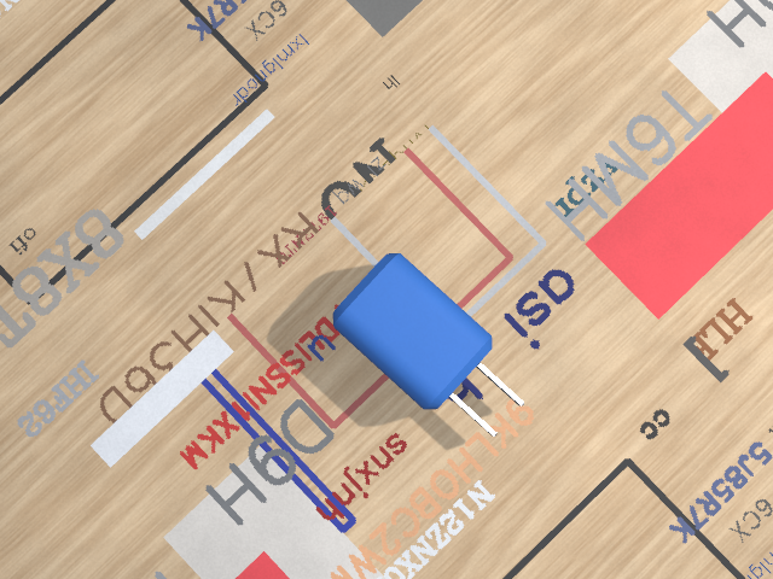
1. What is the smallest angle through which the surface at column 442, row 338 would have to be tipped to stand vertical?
90 degrees
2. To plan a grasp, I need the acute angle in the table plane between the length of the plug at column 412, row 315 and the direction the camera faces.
47 degrees
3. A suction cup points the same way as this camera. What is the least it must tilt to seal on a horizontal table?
6 degrees
